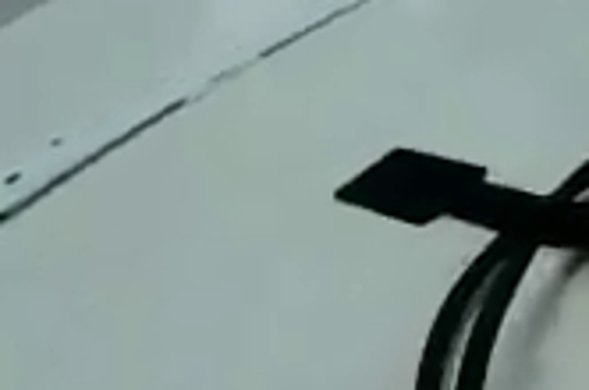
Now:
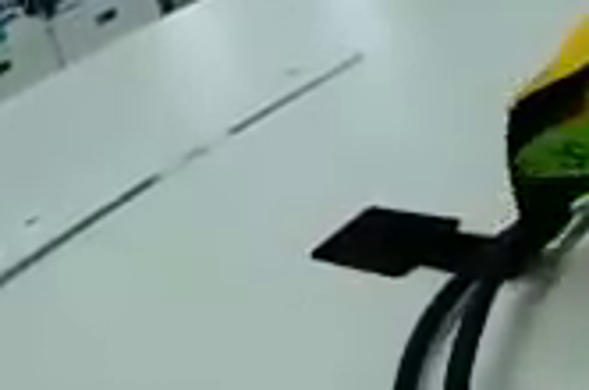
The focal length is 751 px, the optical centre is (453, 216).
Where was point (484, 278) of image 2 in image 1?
[517, 250]
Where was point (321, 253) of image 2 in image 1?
[344, 194]
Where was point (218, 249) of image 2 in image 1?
[243, 185]
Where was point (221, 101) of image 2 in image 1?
[255, 22]
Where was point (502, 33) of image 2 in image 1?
out of view
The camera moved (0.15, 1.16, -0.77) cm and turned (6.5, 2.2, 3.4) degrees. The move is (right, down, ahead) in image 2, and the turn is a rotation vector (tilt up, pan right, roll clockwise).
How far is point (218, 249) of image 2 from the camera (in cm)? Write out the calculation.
Same point in image 1: (243, 185)
Lens distortion: too large to triangulate
Depth by eye ≈ 28.5 cm
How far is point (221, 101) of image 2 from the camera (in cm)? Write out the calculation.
Same point in image 1: (255, 22)
Lens distortion: too large to triangulate
Depth by eye ≈ 47.7 cm
